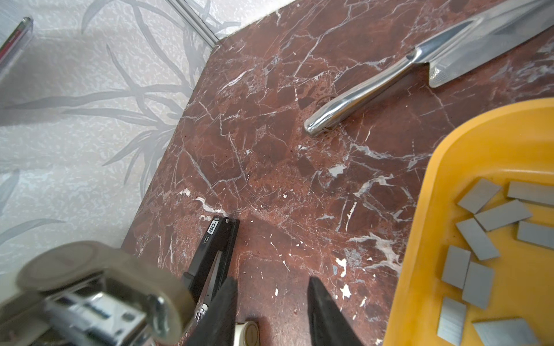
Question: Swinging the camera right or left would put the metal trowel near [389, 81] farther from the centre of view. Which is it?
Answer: Left.

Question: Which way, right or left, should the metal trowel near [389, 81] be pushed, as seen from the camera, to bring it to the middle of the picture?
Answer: Left.

